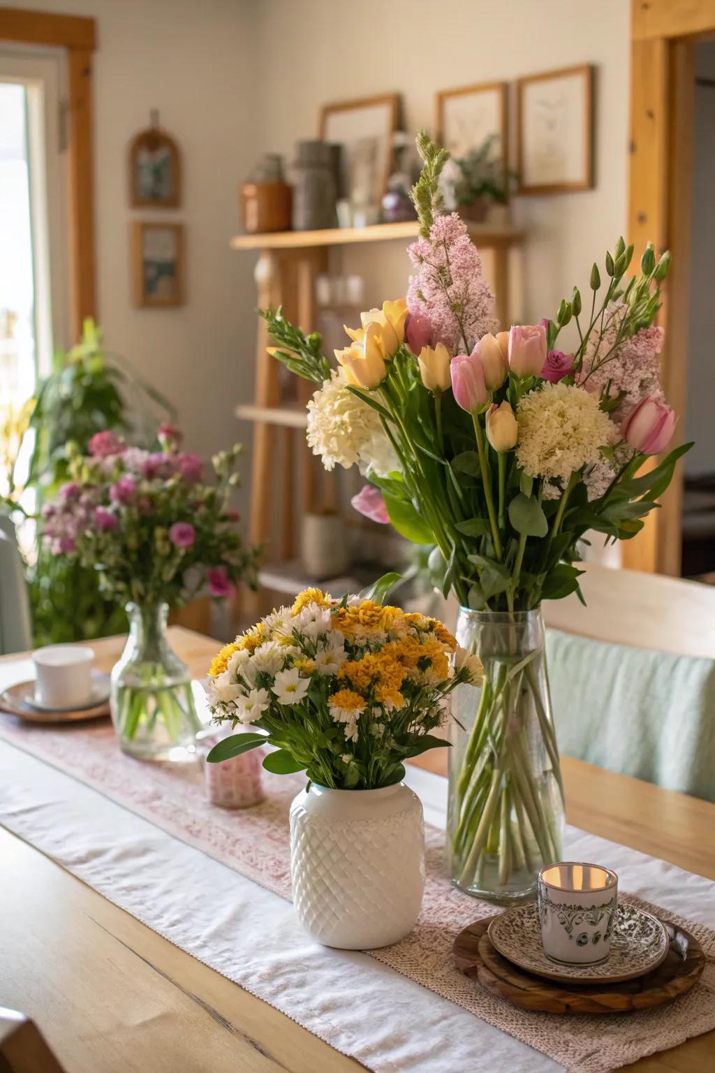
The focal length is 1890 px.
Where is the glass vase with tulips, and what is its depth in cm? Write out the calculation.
Position in the image: (498, 490)
Edge pixels: (424, 135), (514, 897)
Size in pixels = √((514 − 424)² + (897 − 135)²) = 767 px
Physical size ≈ 67.7 cm
Depth = focal length × physical size ÷ size in pixels = 1890 × 67.7 ÷ 767 = 166.8 cm
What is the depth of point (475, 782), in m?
1.696
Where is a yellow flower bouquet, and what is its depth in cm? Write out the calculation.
Position in the image: (338, 690)
Edge pixels: (210, 701), (480, 677)
Size in pixels = √((480 − 210)² + (701 − 677)²) = 271 px
Physical size ≈ 22.6 cm
Depth = focal length × physical size ÷ size in pixels = 1890 × 22.6 ÷ 271 = 157.6 cm
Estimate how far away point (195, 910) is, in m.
1.708
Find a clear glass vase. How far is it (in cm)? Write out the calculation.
Position in the image: (504, 760)
Edge pixels: (502, 902), (504, 612)
Size in pixels = √((504 − 502)² + (902 − 612)²) = 290 px
Physical size ≈ 25.9 cm
Depth = focal length × physical size ÷ size in pixels = 1890 × 25.9 ÷ 290 = 168.8 cm
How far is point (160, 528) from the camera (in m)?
2.050
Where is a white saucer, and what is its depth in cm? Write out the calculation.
Position in the image: (618, 965)
Edge pixels: (490, 939), (666, 950)
Size in pixels = √((666 − 490)² + (950 − 939)²) = 176 px
Physical size ≈ 14.7 cm
Depth = focal length × physical size ÷ size in pixels = 1890 × 14.7 ÷ 176 = 157.9 cm
